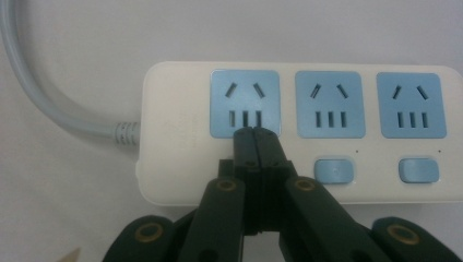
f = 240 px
[request] How wide is the blue switch at (418,169) where the fingers would close on it?
[reply] 1.1 centimeters.
[request] How long would the blue switch at (418,169) be if I held it up to a ruler?
[reply] 1.9 centimeters.
